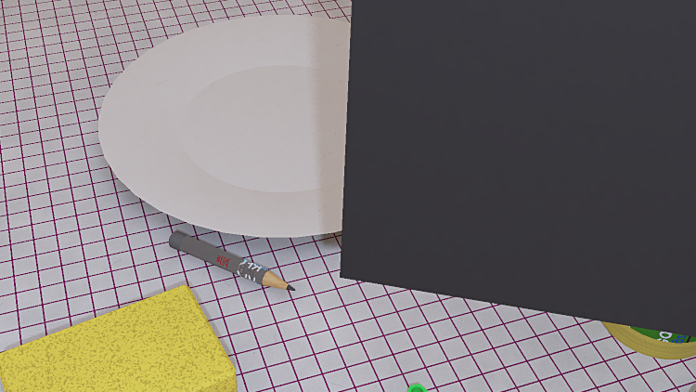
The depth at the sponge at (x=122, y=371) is 0.43 m.
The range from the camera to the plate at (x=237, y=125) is 0.61 m.
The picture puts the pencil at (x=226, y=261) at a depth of 0.51 m.
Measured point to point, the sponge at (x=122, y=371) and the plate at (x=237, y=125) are 0.23 m apart.
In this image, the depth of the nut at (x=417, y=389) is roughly 0.46 m.
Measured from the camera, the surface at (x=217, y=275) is 0.51 m away.
